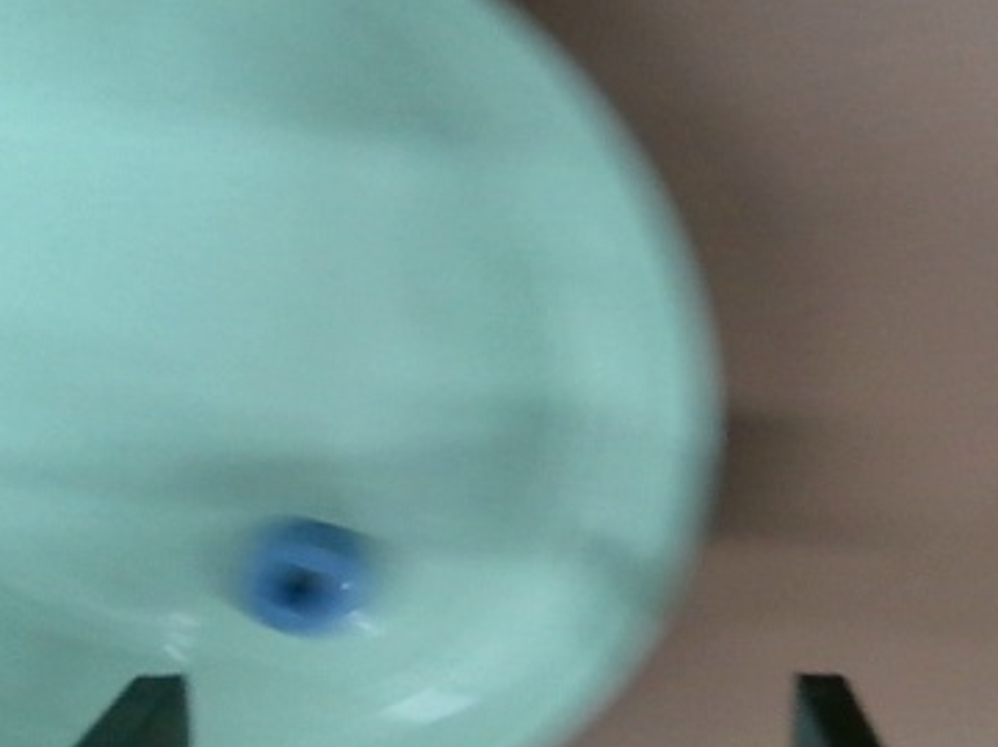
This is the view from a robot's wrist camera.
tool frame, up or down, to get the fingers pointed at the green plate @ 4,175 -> Go up.
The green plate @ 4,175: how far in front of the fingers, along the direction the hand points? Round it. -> 1 inch from the fingertips.
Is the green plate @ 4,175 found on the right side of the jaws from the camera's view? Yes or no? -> No
